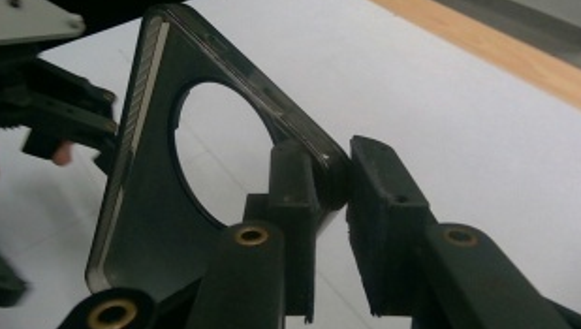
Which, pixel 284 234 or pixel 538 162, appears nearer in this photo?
pixel 284 234

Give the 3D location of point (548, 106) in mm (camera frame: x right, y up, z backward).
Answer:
(247, 56, -388)

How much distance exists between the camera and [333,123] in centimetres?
37.9

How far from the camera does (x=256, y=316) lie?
0.05m

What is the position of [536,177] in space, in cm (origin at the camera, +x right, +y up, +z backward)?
(20.2, -1.1, -33.3)

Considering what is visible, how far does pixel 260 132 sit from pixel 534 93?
10.82 inches

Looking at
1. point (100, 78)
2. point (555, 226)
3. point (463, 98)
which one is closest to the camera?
point (555, 226)

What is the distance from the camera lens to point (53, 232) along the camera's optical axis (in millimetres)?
309

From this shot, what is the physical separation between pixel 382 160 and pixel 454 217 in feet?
0.80

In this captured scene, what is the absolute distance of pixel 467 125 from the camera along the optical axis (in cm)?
37.4

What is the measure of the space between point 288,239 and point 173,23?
8.6 centimetres

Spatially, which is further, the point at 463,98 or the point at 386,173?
the point at 463,98

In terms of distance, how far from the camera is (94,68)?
0.44 metres

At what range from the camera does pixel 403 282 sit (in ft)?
0.26

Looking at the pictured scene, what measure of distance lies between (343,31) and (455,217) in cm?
26.7

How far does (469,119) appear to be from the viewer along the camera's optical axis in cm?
37.9

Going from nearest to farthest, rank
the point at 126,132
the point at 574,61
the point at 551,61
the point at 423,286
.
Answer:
the point at 423,286 < the point at 126,132 < the point at 551,61 < the point at 574,61

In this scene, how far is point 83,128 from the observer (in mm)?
231

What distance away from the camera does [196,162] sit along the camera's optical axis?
0.35m

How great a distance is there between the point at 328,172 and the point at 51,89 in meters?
0.20

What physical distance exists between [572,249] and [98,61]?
47.7 centimetres

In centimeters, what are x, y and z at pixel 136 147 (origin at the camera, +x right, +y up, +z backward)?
(-6.3, 0.7, -16.6)

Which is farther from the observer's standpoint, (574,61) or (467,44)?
(574,61)
